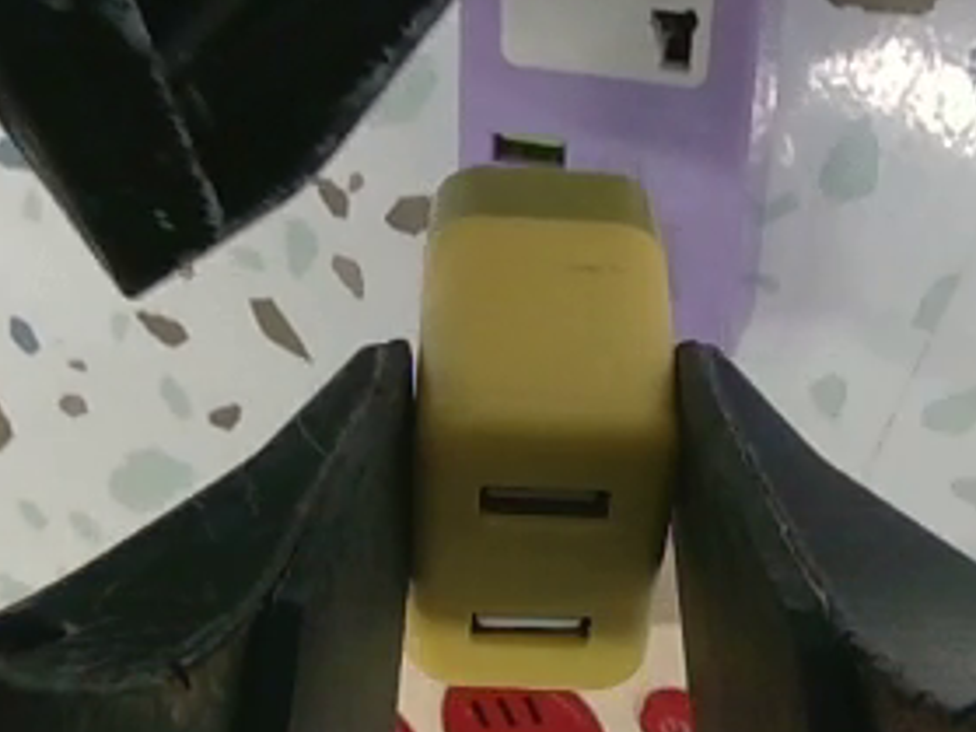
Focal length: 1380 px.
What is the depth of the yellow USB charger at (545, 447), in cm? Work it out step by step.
Real size: about 5.6 cm
Edges: (538, 688), (555, 170)
Apparent size = sqrt((555 - 538)^2 + (688 - 170)^2) = 518 px
Distance = focal length * real size / apparent size = 1380 * 5.6 / 518 = 14.9 cm
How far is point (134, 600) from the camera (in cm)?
7.9
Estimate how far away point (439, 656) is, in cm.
14.3
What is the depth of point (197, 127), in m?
0.116
